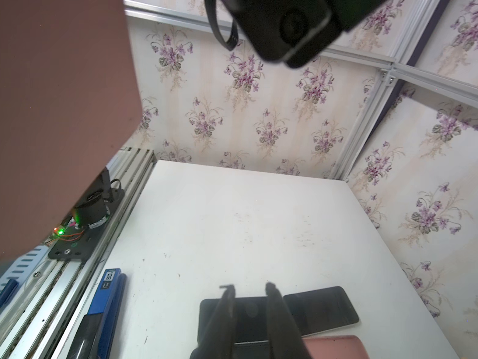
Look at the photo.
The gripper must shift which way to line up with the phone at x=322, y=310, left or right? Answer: right
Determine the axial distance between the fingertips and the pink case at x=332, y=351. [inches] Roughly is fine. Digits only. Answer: 6
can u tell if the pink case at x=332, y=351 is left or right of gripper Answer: right
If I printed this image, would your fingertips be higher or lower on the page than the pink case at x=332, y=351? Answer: higher
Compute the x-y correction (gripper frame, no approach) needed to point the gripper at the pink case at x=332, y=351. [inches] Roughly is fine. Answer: right: 6; down: 13
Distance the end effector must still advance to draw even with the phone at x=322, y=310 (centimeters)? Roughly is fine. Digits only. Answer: 20
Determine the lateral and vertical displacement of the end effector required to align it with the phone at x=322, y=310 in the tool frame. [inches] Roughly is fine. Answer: right: 6; down: 12
